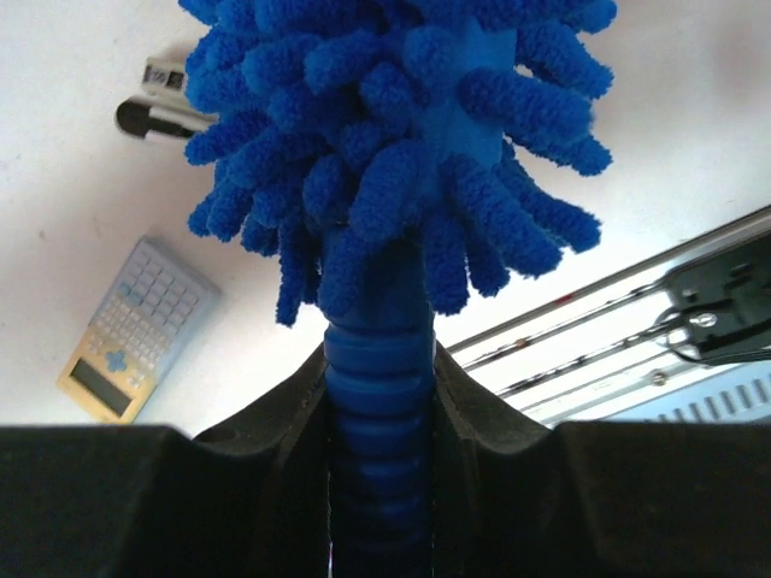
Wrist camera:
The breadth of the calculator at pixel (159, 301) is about 8.0 cm.
